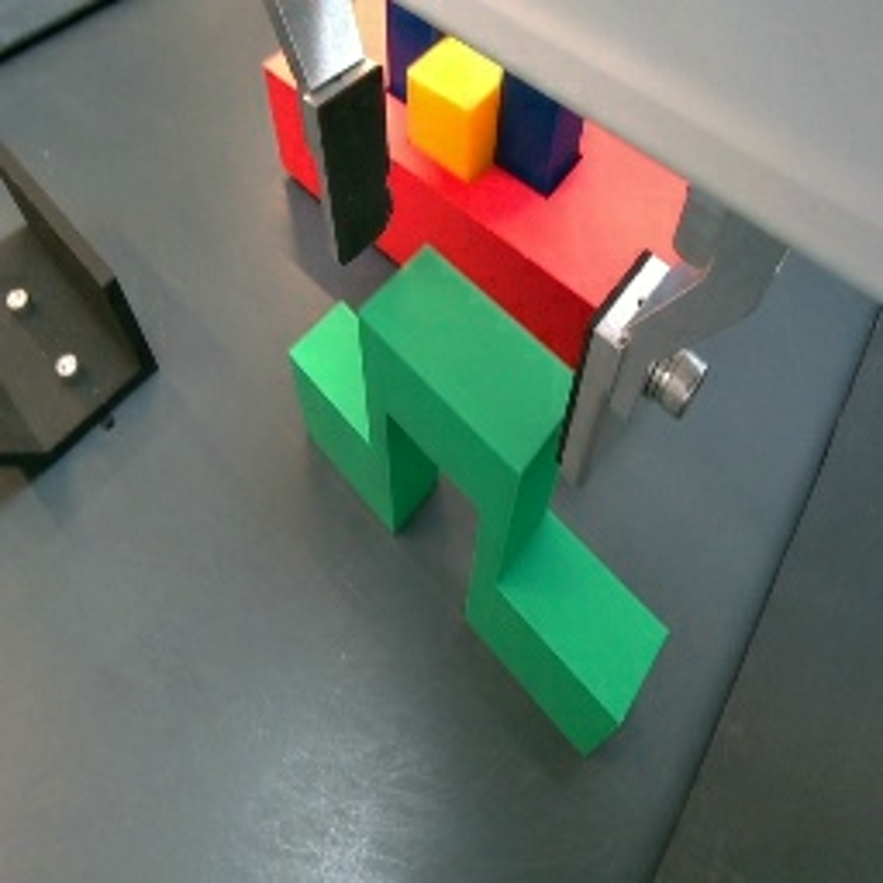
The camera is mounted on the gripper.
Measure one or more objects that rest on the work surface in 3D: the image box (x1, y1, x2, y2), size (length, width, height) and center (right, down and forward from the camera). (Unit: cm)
green block: [290, 248, 666, 752]; [15.8, 3.2, 10.0]; [0.5, 0.9, 19.3] cm

